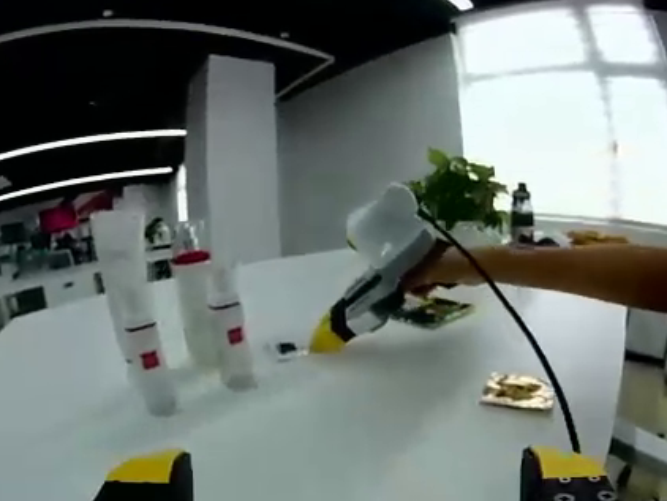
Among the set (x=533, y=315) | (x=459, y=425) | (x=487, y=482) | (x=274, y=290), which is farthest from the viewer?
(x=274, y=290)

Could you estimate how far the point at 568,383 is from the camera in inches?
9.48

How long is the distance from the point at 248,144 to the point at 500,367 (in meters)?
3.020

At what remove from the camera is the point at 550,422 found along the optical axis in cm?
19.2

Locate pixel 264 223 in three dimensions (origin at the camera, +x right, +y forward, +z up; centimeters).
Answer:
(-64.2, 310.3, 26.0)

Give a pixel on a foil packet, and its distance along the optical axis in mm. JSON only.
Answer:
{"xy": [517, 391], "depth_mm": 242}

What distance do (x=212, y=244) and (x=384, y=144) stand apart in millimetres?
1788

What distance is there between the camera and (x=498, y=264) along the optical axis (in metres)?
0.307

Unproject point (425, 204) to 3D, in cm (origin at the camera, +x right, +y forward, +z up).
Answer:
(30.4, 108.2, 15.7)

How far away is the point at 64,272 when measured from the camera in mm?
1763

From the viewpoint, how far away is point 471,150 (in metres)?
2.462

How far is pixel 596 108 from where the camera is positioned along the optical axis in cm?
164.2

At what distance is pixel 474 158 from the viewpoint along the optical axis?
2.451 meters

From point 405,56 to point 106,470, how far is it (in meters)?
3.349

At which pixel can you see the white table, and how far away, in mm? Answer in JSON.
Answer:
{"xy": [348, 455], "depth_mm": 192}

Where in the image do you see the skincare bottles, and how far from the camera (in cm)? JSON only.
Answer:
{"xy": [233, 332], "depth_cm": 29.5}

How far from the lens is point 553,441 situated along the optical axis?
169 mm

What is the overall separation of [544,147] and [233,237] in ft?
8.644

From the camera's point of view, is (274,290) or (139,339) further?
(274,290)

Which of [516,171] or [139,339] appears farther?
[516,171]
